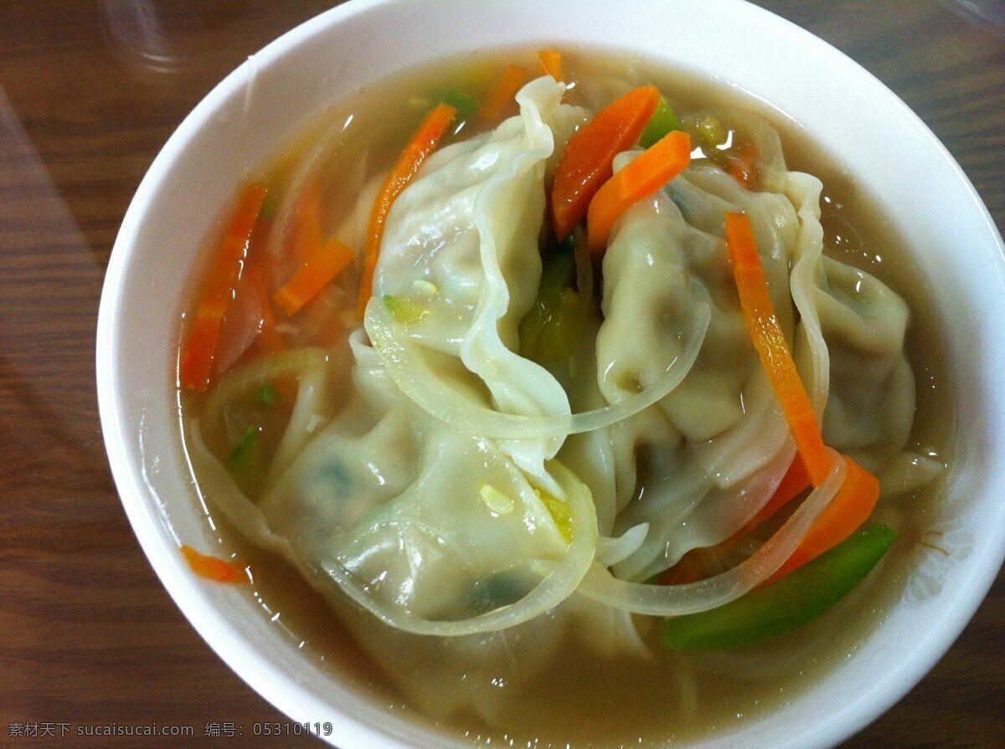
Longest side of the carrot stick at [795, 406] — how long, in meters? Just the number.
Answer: 0.064
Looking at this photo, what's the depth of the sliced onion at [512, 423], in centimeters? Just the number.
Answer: 17.0
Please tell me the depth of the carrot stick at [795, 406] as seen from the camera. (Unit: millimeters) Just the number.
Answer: 169
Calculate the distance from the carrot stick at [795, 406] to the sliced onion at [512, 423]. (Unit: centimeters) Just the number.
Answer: 5.0
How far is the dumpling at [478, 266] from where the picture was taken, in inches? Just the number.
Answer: 7.4
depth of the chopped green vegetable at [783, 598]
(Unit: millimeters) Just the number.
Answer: 178
